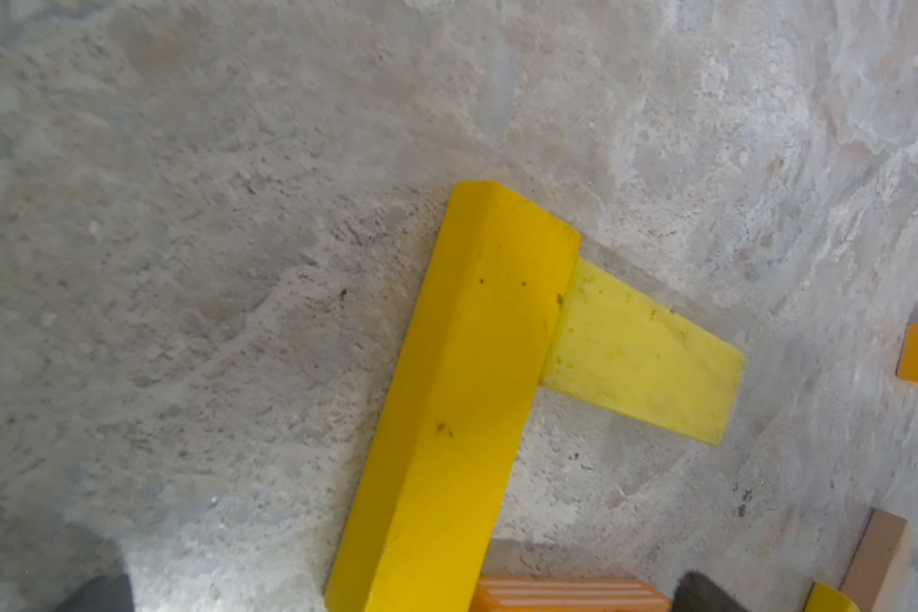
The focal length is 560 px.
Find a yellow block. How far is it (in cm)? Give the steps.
Location: (463, 386)
Edge pixels: (384, 401), (518, 442)
Apparent size = √((518 − 384)² + (442 − 401)²) = 140 px
Real size ≈ 3.0 cm
Depth = focal length × real size / apparent size = 560 × 3.0 / 140 = 12.0 cm
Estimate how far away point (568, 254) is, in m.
0.12
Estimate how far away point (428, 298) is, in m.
0.11
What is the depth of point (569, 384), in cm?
12.9
